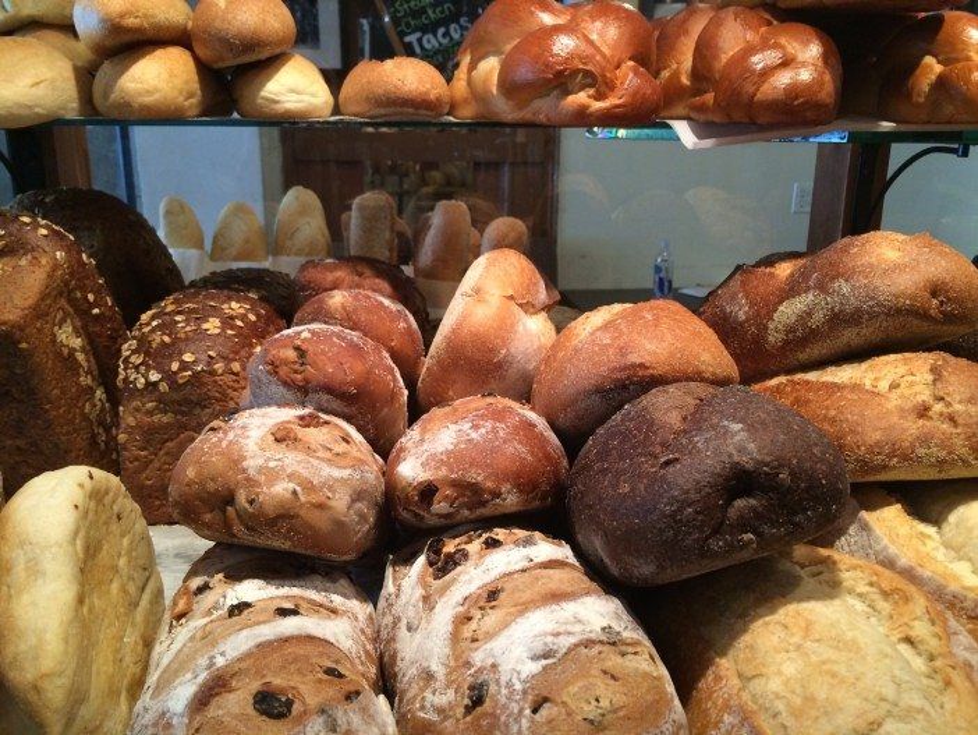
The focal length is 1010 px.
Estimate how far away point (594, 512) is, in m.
0.550
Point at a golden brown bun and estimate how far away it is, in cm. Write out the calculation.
Position in the image: (158, 85)
Edges: (95, 82), (226, 89)
Apparent size = sqrt((226 - 95)^2 + (89 - 82)^2) = 131 px
Actual size: about 9.5 cm
Depth = focal length * actual size / apparent size = 1010 * 9.5 / 131 = 73.2 cm
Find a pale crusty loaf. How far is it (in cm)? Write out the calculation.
Position in the image: (282, 484)
Edges: (173, 470), (382, 495)
Apparent size = sqrt((382 - 173)^2 + (495 - 470)^2) = 210 px
Actual size: about 11.9 cm
Depth = focal length * actual size / apparent size = 1010 * 11.9 / 210 = 57.2 cm
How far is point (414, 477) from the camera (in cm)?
57.0
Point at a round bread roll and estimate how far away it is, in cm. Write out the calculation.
Position in the image: (701, 484)
Edges: (567, 504), (843, 462)
Apparent size = sqrt((843 - 567)^2 + (504 - 462)^2) = 279 px
Actual size: about 14.4 cm
Depth = focal length * actual size / apparent size = 1010 * 14.4 / 279 = 52.1 cm
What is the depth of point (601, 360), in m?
0.614
